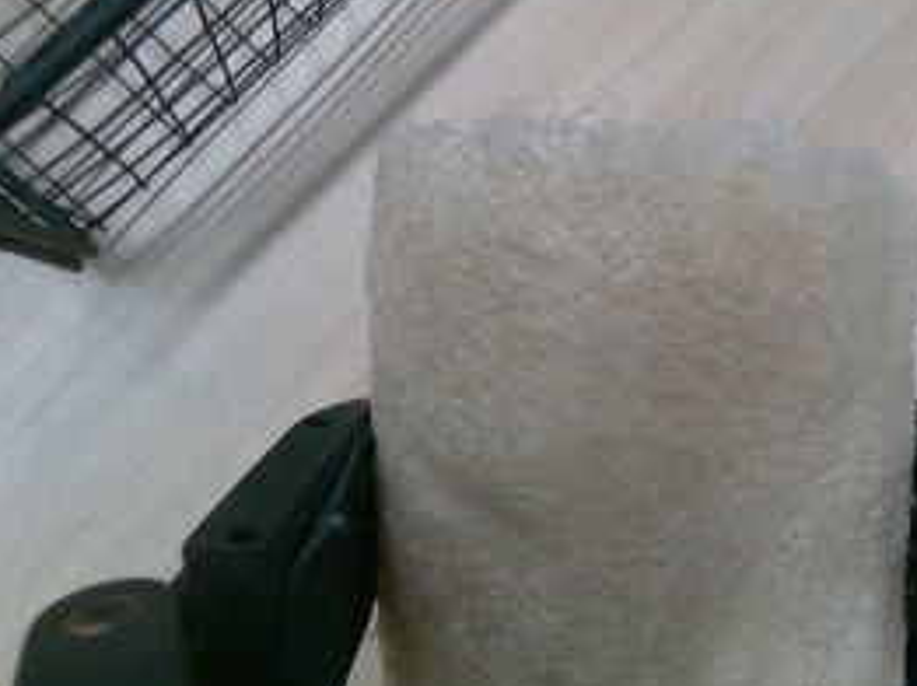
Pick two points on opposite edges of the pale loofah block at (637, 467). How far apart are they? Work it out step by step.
Actual span ≈ 5.7 cm
Edge pixels: (379, 467), (908, 467)
Apparent span = 908 − 379 = 529 px
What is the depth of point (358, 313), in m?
0.19
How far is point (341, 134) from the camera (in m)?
0.18
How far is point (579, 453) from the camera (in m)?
0.07
